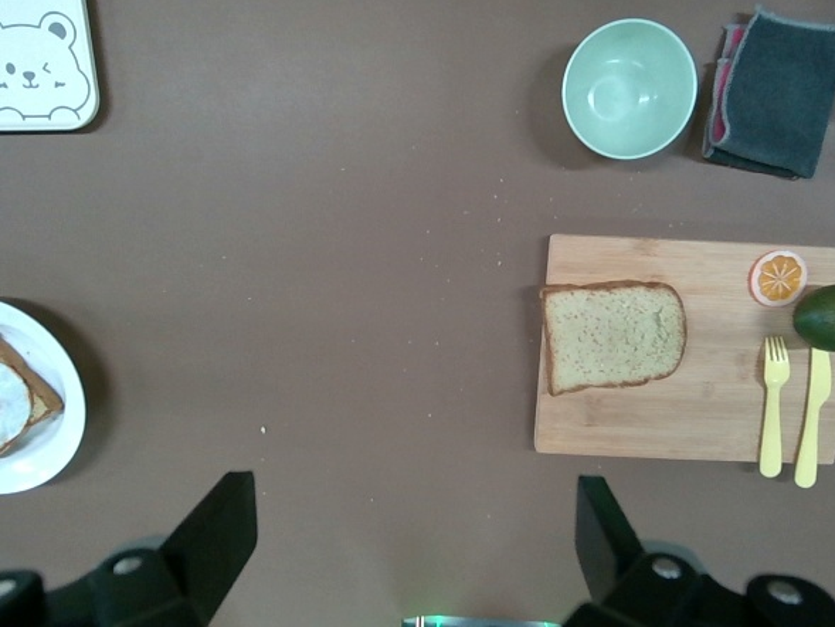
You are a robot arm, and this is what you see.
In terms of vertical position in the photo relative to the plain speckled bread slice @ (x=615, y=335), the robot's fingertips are further down.
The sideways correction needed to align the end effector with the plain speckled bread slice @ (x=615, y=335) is 17.4 cm right.
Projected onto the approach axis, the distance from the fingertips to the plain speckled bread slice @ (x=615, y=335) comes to 38.6 cm.
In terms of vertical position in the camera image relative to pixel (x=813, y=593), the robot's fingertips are further up.
